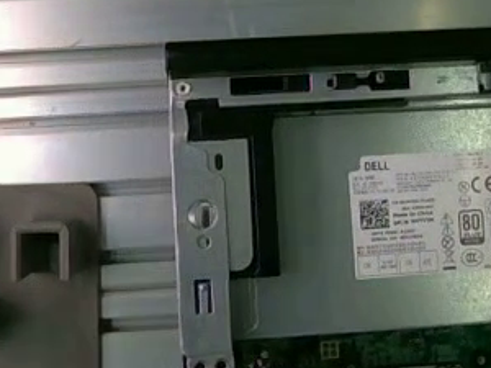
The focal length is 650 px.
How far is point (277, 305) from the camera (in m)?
0.22
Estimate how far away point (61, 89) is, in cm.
38.1
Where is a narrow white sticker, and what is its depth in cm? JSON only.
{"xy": [480, 208], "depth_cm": 22.5}
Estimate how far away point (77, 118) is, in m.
0.38
